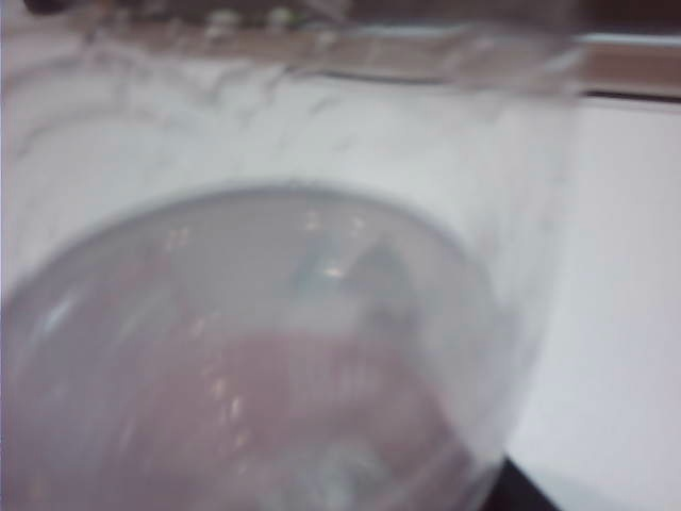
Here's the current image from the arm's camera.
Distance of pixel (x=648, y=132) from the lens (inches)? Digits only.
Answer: 13.4
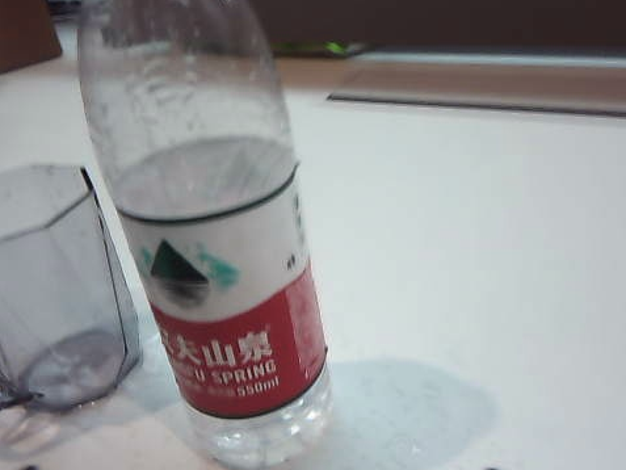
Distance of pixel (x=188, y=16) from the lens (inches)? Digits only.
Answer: 6.5
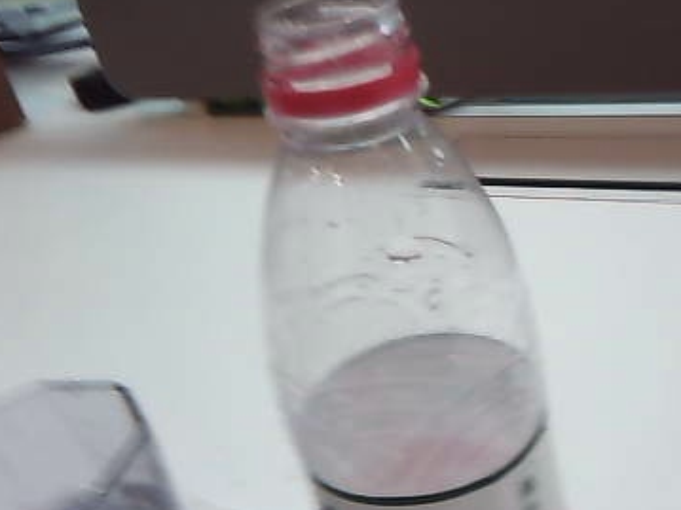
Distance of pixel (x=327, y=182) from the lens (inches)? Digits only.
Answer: 6.8
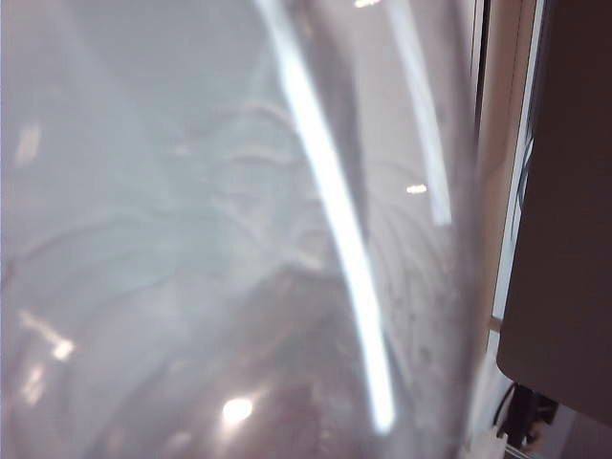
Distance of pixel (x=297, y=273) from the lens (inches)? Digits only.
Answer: 11.5
